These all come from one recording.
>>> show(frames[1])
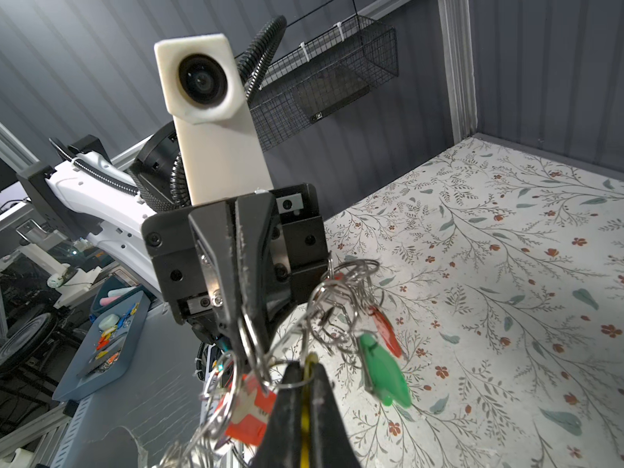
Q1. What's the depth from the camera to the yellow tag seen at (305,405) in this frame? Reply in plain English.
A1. Seen from the camera, the yellow tag seen at (305,405) lies at a depth of 0.076 m.

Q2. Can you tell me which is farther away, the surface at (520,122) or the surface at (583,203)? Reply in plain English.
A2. Between the surface at (520,122) and the surface at (583,203), the greater distance from the camera belongs to the surface at (520,122).

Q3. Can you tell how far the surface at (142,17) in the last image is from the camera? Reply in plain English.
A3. Measured from the camera, the surface at (142,17) in the last image is 0.503 m away.

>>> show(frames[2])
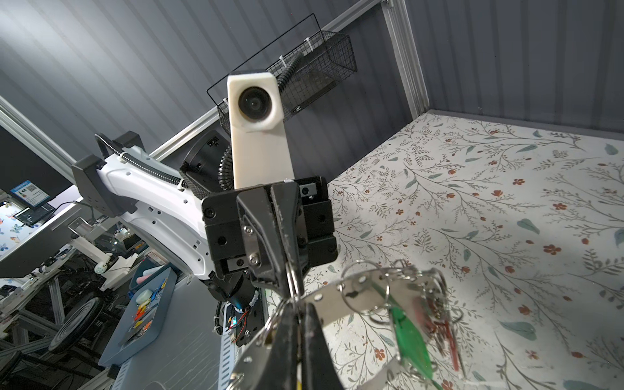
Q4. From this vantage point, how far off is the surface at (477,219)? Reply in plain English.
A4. The distance from the camera to the surface at (477,219) is 0.402 m.

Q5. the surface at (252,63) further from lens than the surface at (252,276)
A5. Yes

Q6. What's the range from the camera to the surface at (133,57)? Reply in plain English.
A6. In camera coordinates, the surface at (133,57) has a depth of 0.566 m.

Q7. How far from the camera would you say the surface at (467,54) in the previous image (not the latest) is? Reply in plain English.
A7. Along the camera's viewing axis, the surface at (467,54) in the previous image (not the latest) is 0.673 m out.

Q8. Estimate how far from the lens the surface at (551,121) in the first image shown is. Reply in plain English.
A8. The distance between the lens and the surface at (551,121) in the first image shown is 0.569 m.

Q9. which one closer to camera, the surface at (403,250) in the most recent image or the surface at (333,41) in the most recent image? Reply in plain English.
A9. The nearer to the camera, of the surface at (403,250) in the most recent image and the surface at (333,41) in the most recent image, is the surface at (403,250) in the most recent image.

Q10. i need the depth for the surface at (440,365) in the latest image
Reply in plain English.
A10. The camera is separated from the surface at (440,365) in the latest image by 0.290 m.

